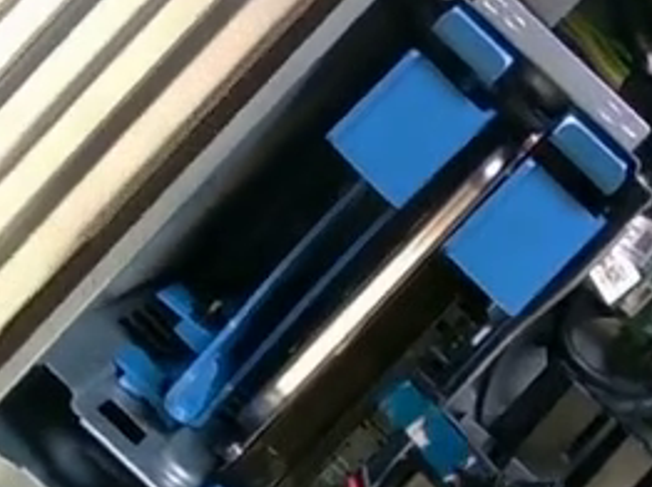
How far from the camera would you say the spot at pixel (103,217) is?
about 37 cm
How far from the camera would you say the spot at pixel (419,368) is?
about 21 cm
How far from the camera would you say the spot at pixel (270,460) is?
about 21 cm
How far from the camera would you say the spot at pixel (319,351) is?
about 21 cm
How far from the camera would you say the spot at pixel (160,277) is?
about 26 cm
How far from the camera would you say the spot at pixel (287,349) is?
about 23 cm
